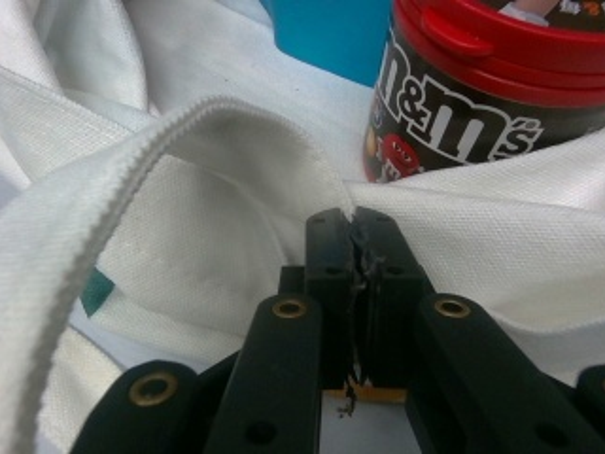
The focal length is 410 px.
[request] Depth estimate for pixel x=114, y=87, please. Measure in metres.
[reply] Approximately 0.147 m.
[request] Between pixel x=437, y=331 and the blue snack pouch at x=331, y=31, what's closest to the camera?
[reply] Looks like pixel x=437, y=331.
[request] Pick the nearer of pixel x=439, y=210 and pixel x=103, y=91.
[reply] It's pixel x=439, y=210.
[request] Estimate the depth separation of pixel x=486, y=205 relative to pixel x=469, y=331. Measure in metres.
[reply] About 0.021 m.
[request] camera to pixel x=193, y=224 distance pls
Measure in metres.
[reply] Approximately 0.092 m.
